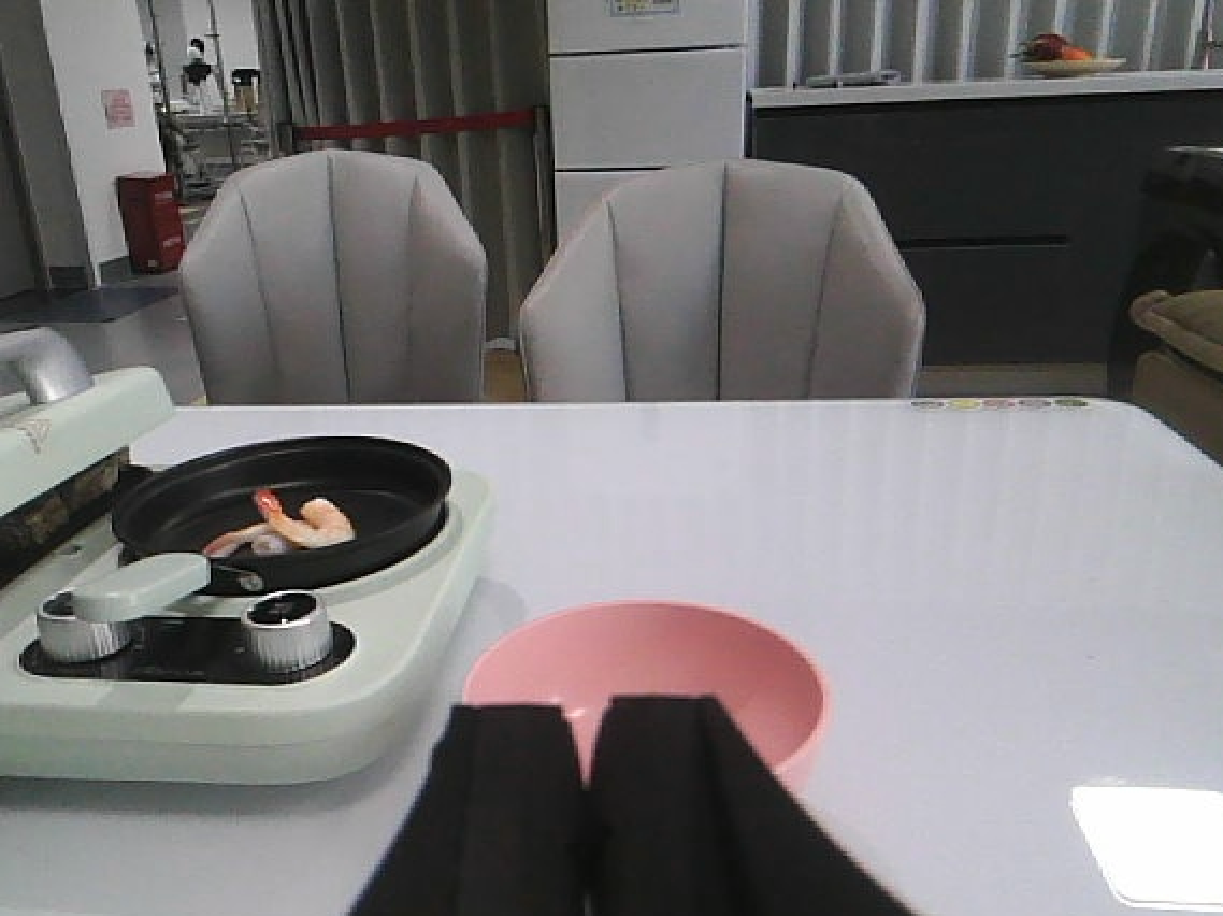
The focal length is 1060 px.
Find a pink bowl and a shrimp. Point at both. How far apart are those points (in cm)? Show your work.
Pink bowl: pixel (648, 671), depth ~ 44.9 cm
Shrimp: pixel (301, 521), depth ~ 52.6 cm
Difference in the image plane ~ 17.7 cm
Depth difference = 52.6 - 44.9 = 7.7 cm
Straight-line distance = sqrt(difference in the image plane**2 + depth difference**2) = sqrt(17.7**2 + 7.7**2) = 19.3 cm
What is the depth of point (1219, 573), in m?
0.582
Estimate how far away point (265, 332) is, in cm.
176.8
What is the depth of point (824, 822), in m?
0.402
